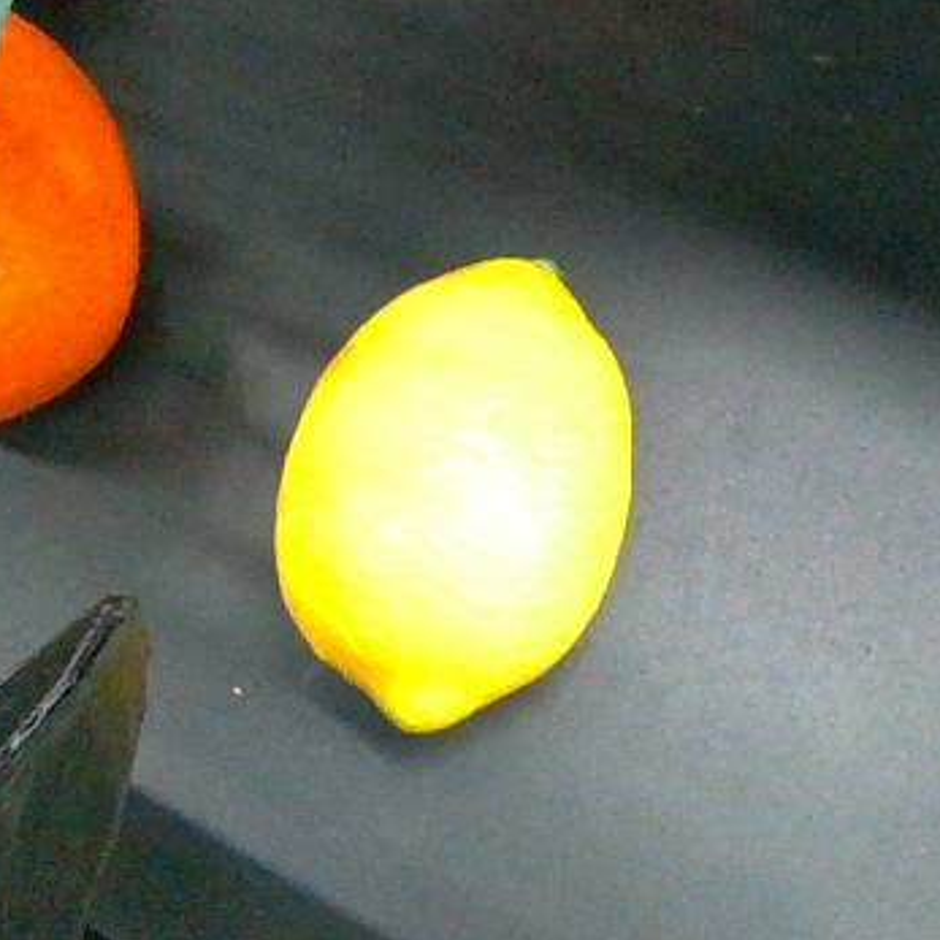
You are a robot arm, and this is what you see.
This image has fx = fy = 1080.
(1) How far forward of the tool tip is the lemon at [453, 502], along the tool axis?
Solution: about 6.9 cm
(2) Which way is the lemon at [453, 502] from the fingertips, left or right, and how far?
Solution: left: 1.4 cm
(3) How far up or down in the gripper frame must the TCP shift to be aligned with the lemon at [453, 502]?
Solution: down: 3.5 cm
